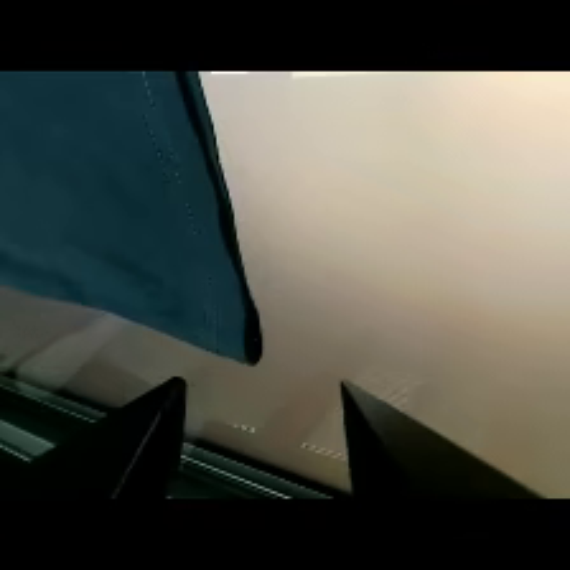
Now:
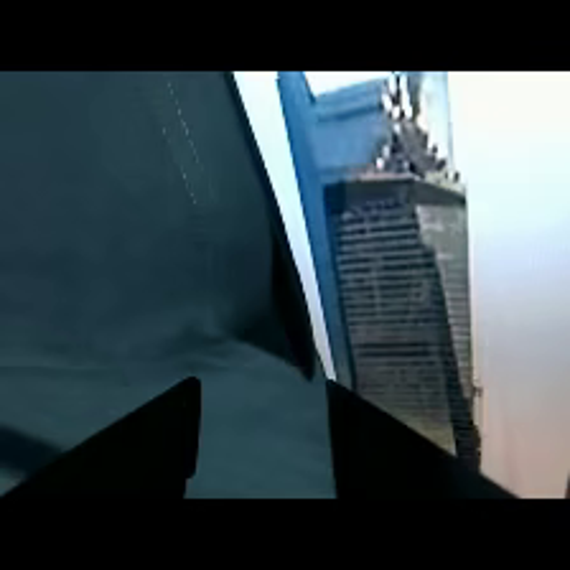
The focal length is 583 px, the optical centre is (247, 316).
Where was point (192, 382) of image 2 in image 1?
on the gripper
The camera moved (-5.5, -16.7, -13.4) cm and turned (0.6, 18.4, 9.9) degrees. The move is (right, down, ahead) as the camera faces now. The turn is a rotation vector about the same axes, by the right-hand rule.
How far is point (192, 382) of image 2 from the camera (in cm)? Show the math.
Match in image 1: it moves with the camera, so can't triangulate
Estimated depth ≈ 16.0 cm
